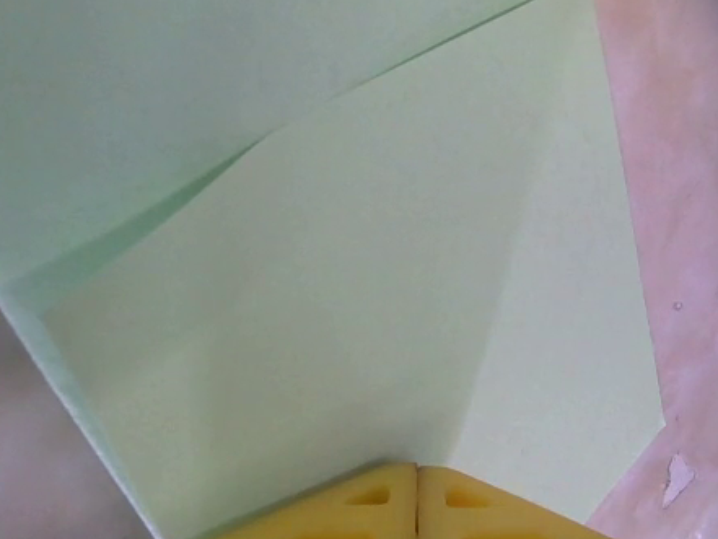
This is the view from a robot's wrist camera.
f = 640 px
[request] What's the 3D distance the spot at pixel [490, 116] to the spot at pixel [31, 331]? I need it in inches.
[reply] roughly 2.6 in
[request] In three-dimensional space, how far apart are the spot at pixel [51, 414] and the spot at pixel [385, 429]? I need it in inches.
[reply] Straight line: 1.7 in.
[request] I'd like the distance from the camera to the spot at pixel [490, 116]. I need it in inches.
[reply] About 3.7 in.
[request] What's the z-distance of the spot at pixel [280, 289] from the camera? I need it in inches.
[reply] Depth: 3.0 in.
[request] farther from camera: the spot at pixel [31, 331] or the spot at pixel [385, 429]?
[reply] The farther one is the spot at pixel [385, 429].
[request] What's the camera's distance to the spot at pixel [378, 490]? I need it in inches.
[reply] That's 3.3 in.
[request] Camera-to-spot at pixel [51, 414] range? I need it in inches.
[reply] I'd estimate 2.6 in.
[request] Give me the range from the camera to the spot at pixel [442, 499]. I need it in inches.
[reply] Its depth is about 3.1 in.
